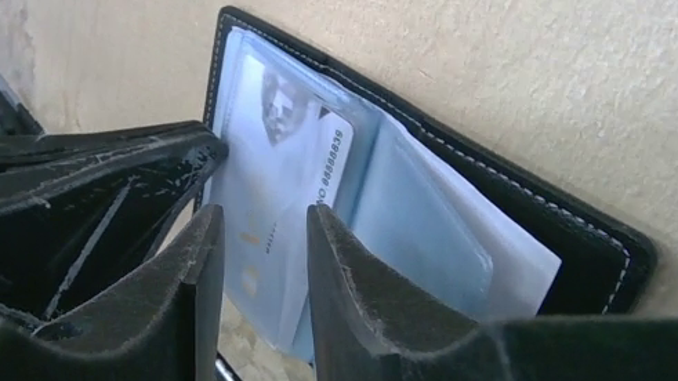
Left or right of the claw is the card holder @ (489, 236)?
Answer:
right
